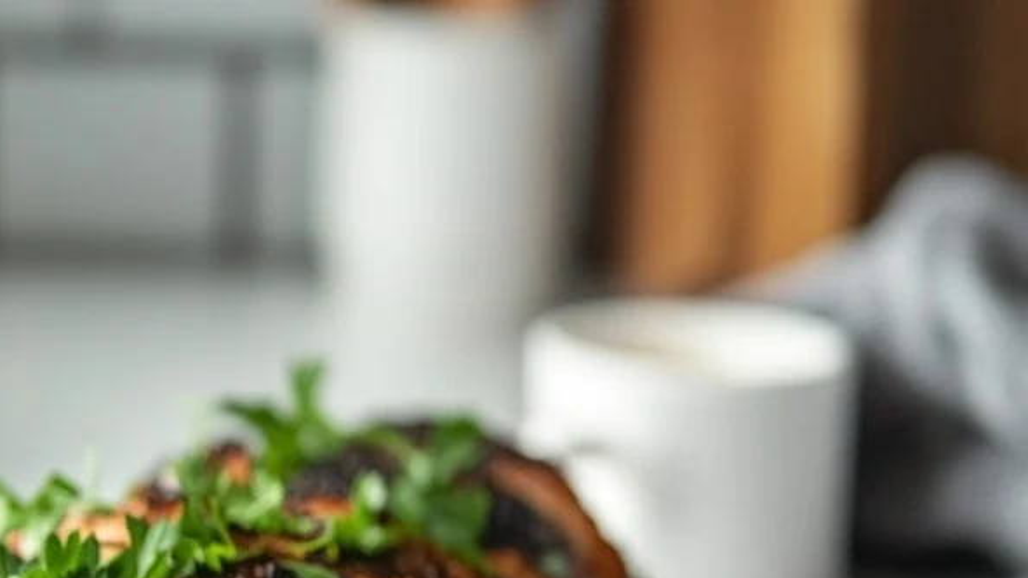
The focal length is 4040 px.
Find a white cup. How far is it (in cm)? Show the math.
Position in the image: (705, 446)
Endpoints: (555, 310), (847, 575)
Apparent span = sqrt((847 - 555)^2 + (575 - 310)^2) = 394 px
True span ≈ 10.5 cm
Distance from the camera = focal length * true span / apparent span = 4040 * 10.5 / 394 = 107.7 cm
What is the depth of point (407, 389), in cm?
132.1
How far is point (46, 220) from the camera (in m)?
1.471
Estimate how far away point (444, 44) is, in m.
1.320
